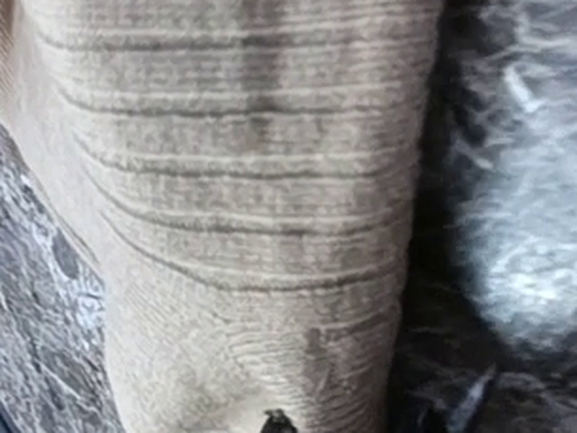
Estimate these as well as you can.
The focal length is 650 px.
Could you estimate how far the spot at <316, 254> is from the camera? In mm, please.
74 mm.
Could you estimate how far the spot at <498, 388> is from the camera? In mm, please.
78 mm.
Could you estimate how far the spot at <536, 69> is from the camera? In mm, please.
66 mm.
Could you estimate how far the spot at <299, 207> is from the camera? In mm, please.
73 mm.
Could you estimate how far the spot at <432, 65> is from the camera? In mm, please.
76 mm.
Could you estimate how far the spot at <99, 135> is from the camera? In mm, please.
79 mm.
